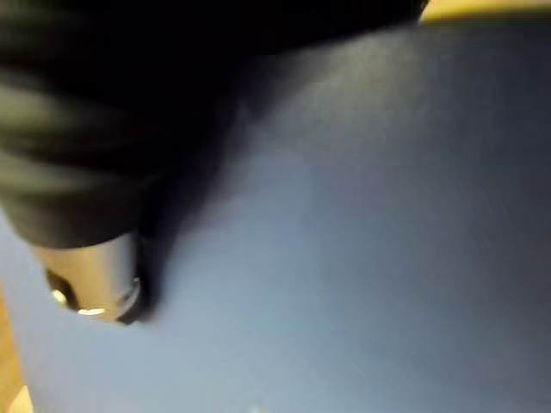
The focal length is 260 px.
Q: Less than 310 millimetres between the lens and point (45, 377)?
A: Yes
Q: Estimate the distance that separates point (253, 58) and point (45, 377). No need to be exact. Use a full sentence.
A: Point (45, 377) lies at a distance from point (253, 58) of about 249 millimetres.
Q: If I'm looking through this camera, how far away is point (169, 312)? No need to be exact. Use a full sentence.
A: The distance between the camera and point (169, 312) comes out to 148 millimetres.
Q: Depth reading at point (224, 365)? No need to be exact. Use a full sentence.
A: The distance from the camera to point (224, 365) is 149 millimetres.
Q: I want the one farther from the camera, point (12, 133) or point (253, 58). Use a full sentence.
A: Of the pair point (12, 133) and point (253, 58), the one farther out is point (12, 133).
